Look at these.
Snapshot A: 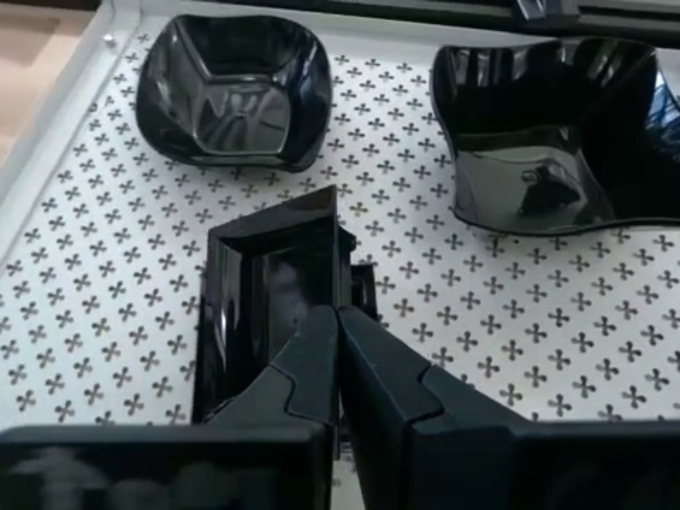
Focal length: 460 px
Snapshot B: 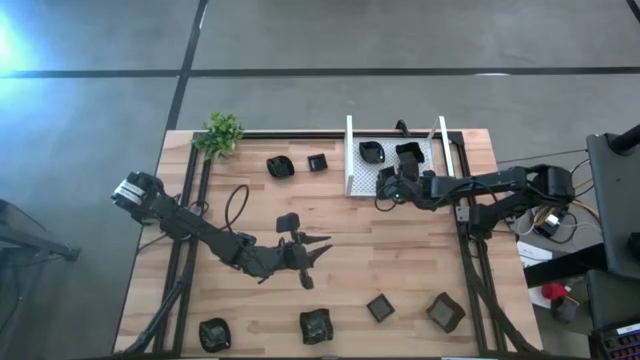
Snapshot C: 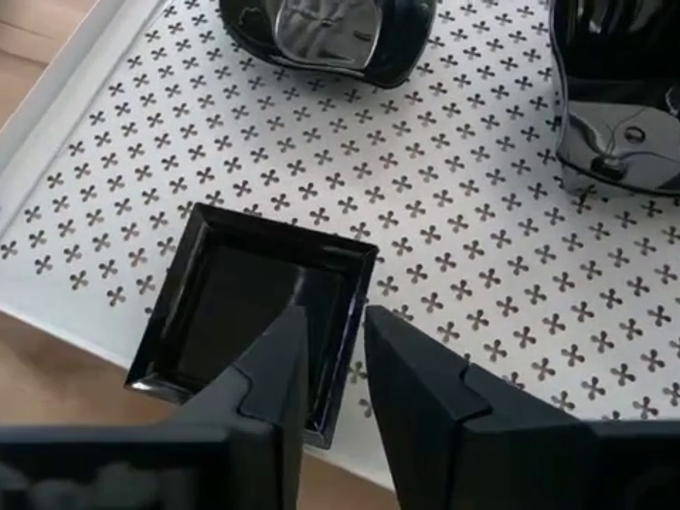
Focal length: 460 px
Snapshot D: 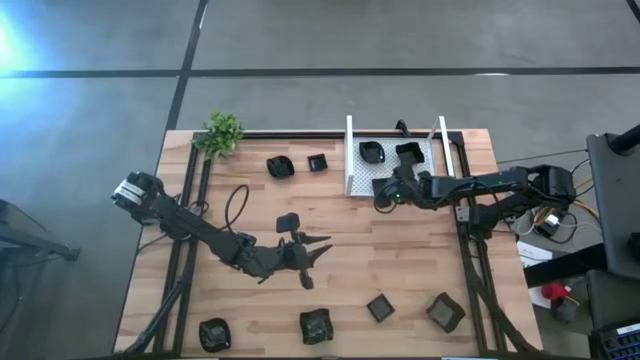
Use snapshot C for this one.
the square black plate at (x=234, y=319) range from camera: 146 millimeters.
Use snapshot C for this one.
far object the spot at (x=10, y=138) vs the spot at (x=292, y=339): The spot at (x=10, y=138).
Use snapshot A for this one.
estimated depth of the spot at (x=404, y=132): 216 millimeters.
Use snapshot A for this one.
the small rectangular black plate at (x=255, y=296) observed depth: 153 millimeters.
